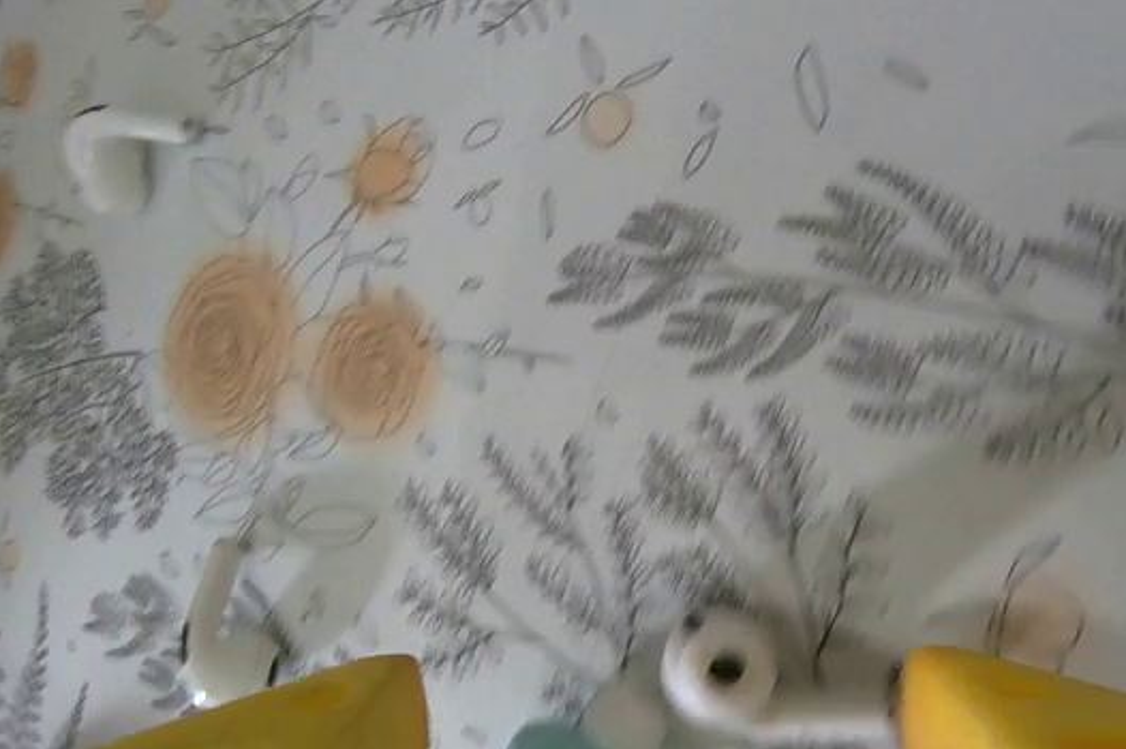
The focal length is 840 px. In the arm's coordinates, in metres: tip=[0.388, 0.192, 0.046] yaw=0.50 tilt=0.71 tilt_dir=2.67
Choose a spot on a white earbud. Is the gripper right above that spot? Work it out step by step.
White earbud: at (718, 673)
Spot straight below the gripper: (744, 650)
Error right in the picture ≈ -0.004 m
Error up in the picture ≈ -0.003 m
Picture right, in the arm's axes = (cos(yaw), sin(yaw)) = (cos(0.50), sin(0.50)) = (0.878, 0.479)
Picture up, in the arm's axes = (-sin(yaw), cos(yaw)) = (-0.479, 0.878)
Move = error right × picture right + error up × picture up = -0.004 × (0.878, 0.479) + (-0.003) × (-0.479, 0.878) = (-0.002, -0.005) m
Goal = tip + move = (0.388, 0.192) + (-0.002, -0.005) = (0.386, 0.187) m
Length of the move = √((-0.002)² + (-0.005)²) = 0.005 m
Lined up (within 0.02 m)? 0.005 < 0.02, so yes
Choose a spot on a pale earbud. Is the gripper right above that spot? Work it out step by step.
Pale earbud: at (232, 664)
Spot straight below the gripper: (744, 650)
Error right in the picture ≈ -0.101 m
Error up in the picture ≈ -0.008 m
Picture right, in the arm's axes = (cos(yaw), sin(yaw)) = (cos(0.50), sin(0.50)) = (0.878, 0.479)
Picture up, in the arm's axes = (-sin(yaw), cos(yaw)) = (-0.479, 0.878)
Move = error right × picture right + error up × picture up = -0.101 × (0.878, 0.479) + (-0.008) × (-0.479, 0.878) = (-0.085, -0.055) m
Goal = tip + move = (0.388, 0.192) + (-0.085, -0.055) = (0.303, 0.137) m
Length of the move = √((-0.085)² + (-0.055)²) = 0.101 m
Lined up (within 0.02 m)? 0.101 ≥ 0.02, so no
